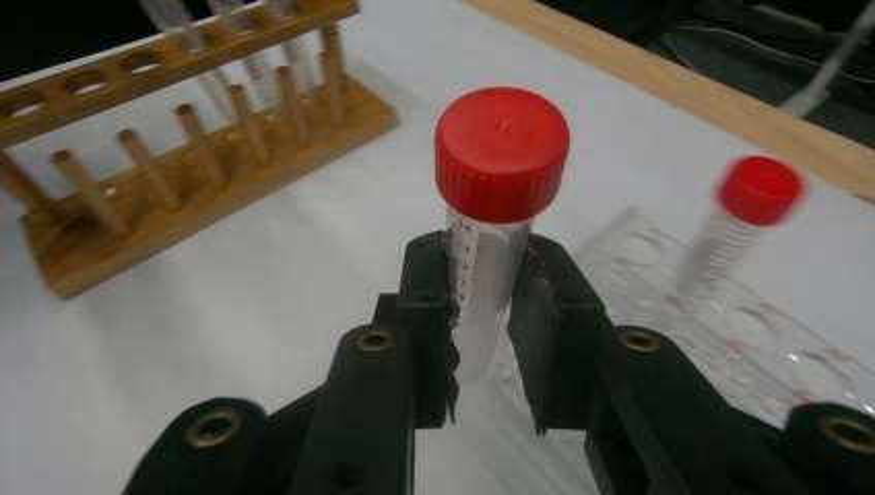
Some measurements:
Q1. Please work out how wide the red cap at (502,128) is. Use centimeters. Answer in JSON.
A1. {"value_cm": 1.6}

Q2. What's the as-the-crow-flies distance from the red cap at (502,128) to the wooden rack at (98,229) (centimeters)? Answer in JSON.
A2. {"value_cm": 29.4}

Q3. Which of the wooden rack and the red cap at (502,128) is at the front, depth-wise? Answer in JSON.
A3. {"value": "red cap"}

